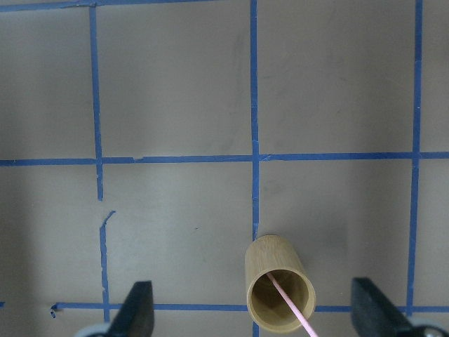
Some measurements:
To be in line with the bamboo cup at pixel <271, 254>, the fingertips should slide 5 centimeters right.
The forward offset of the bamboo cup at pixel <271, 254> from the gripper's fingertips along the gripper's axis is 25 centimeters.
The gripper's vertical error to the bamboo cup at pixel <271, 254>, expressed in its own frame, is 8 centimeters down.
